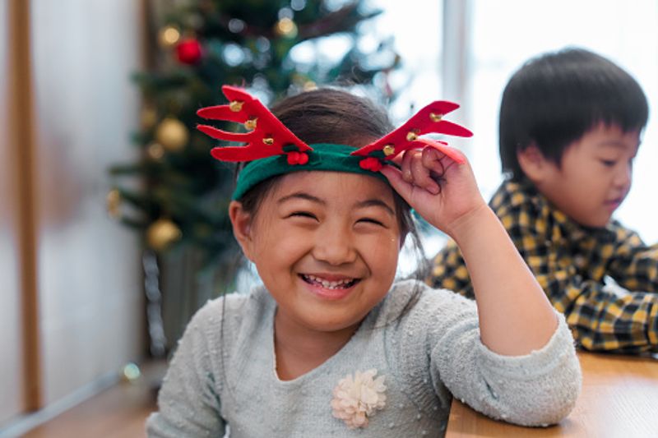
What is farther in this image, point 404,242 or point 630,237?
point 630,237

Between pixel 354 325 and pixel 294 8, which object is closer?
pixel 354 325

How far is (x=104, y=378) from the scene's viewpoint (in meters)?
2.96

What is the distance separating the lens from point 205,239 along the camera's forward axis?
260 cm

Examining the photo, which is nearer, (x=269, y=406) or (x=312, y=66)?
(x=269, y=406)

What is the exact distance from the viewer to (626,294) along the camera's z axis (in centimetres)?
112

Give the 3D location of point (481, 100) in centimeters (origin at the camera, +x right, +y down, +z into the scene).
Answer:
(66, -51, 324)

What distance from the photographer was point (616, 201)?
4.07 ft

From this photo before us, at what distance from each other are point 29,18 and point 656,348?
213cm

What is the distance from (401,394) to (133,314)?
7.85ft

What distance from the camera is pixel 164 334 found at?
126 inches

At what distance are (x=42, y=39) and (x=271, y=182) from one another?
5.80 feet

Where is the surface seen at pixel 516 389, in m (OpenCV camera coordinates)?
(0.20, 0.18, 0.81)

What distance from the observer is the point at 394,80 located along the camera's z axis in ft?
8.71

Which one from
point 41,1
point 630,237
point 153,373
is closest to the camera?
point 630,237

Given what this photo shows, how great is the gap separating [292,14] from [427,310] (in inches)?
70.1

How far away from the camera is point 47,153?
99.0 inches

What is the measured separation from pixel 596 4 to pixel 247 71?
1495 mm

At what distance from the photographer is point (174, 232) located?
262 centimetres

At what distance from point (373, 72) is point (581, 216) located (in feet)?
4.67

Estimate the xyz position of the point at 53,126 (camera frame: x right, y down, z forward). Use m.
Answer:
(-0.93, -0.32, 2.56)

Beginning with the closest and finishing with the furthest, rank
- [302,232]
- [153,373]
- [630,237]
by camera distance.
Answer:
[302,232]
[630,237]
[153,373]

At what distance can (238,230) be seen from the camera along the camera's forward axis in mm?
1127
